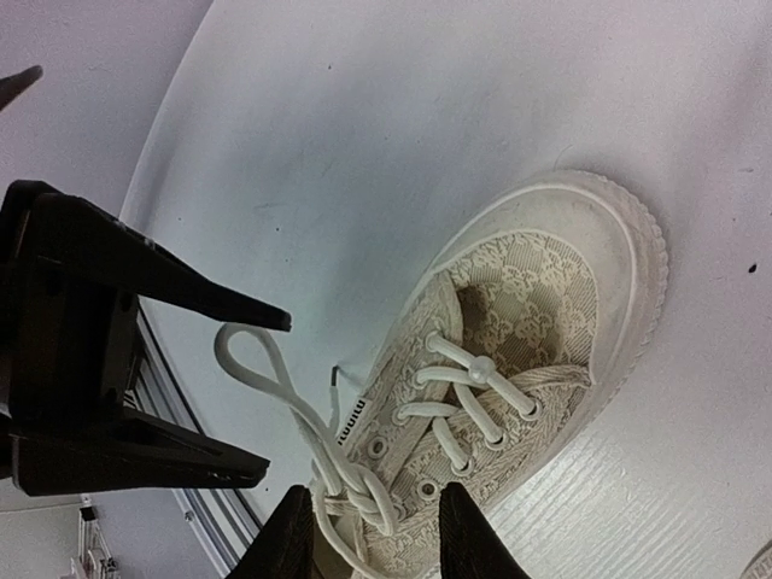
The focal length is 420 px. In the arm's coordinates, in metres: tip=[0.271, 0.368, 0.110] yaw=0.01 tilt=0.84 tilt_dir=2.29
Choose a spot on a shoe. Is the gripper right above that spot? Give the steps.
Shoe: pixel (524, 326)
Spot straight below the gripper: (476, 451)
Error right in the image ≈ 0.011 m
Error up in the image ≈ 0.045 m
Image right, in the arm's axes = (cos(yaw), sin(yaw)) = (cos(0.01), sin(0.01)) = (1.000, 0.010)
Image up, in the arm's axes = (-sin(yaw), cos(yaw)) = (-0.010, 1.000)
Move = error right · image right + error up · image up = 0.011 · (1.000, 0.010) + 0.045 · (-0.010, 1.000) = (0.011, 0.045) m
Goal = tip + move = (0.271, 0.368) + (0.011, 0.045) = (0.282, 0.413) m
Length of the move = √(0.011² + 0.045²) = 0.046 m
Lined up (within 0.02 m)? 0.046 ≥ 0.02, so no
